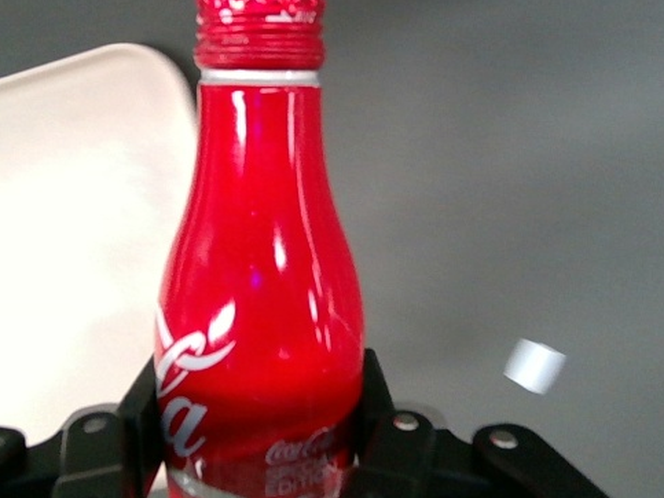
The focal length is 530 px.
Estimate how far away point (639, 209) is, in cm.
29.9
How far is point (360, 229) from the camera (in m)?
0.31
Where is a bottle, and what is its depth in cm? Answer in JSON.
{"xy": [259, 351], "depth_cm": 10.4}
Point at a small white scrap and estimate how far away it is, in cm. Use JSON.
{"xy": [534, 367], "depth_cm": 31.5}
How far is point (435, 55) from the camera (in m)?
0.29
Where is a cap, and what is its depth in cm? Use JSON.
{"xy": [259, 24], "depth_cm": 9.9}
